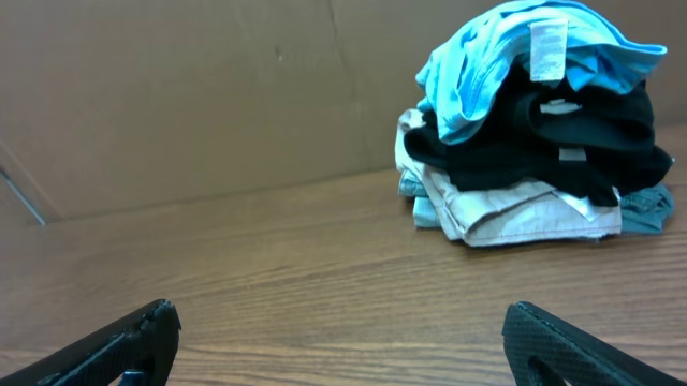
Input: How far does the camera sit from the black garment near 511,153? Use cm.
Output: 33.6 cm.
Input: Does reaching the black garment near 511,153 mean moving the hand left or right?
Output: Right.
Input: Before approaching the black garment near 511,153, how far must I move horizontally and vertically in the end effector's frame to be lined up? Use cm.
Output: Right by 16.4 cm, down by 3.5 cm.
